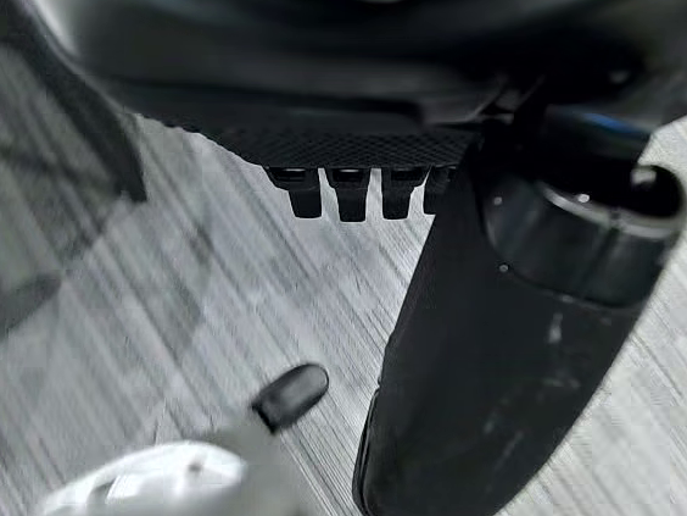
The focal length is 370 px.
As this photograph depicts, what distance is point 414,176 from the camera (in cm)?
12.3

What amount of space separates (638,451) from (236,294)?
76.3cm

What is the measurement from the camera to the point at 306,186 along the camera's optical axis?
0.137 metres

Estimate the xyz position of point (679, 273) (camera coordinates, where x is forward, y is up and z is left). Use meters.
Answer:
(0.749, -0.035, -0.739)

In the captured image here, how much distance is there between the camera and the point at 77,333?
0.586 metres

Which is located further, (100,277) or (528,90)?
(100,277)

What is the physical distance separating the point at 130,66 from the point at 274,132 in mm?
22

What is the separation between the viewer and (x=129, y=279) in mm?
608

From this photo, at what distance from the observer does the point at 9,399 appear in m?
0.560

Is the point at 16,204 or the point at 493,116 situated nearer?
the point at 493,116

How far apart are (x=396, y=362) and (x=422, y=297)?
14 mm

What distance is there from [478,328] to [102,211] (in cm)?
70.6

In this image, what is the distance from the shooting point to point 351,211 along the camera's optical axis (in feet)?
0.603

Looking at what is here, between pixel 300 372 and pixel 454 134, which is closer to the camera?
pixel 454 134

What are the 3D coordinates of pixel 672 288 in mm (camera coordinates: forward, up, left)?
(733, -66, -710)

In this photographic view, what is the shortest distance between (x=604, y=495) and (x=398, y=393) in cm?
78.8

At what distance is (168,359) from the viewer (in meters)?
0.586

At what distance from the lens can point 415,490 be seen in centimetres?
6.5

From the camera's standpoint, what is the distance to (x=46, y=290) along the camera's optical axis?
1.946ft

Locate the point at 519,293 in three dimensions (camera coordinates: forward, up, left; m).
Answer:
(0.042, -0.004, -0.021)

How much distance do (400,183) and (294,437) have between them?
54.2 cm
